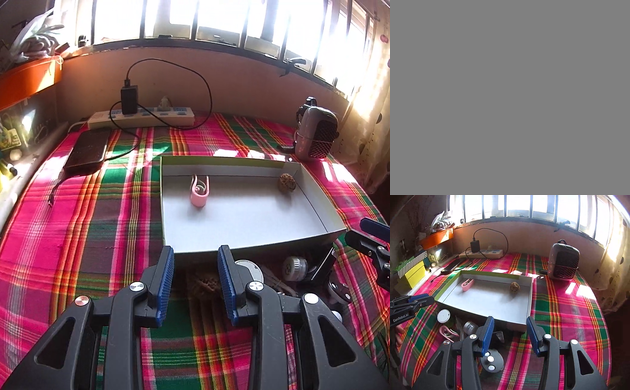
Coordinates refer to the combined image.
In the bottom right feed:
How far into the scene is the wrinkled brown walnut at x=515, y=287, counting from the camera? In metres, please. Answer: 0.230 metres
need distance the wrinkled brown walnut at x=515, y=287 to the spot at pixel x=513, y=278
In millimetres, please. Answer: 44 millimetres
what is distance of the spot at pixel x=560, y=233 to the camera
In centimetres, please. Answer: 36.0 centimetres
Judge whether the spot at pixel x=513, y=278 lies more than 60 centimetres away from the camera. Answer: no
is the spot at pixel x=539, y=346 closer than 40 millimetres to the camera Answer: no
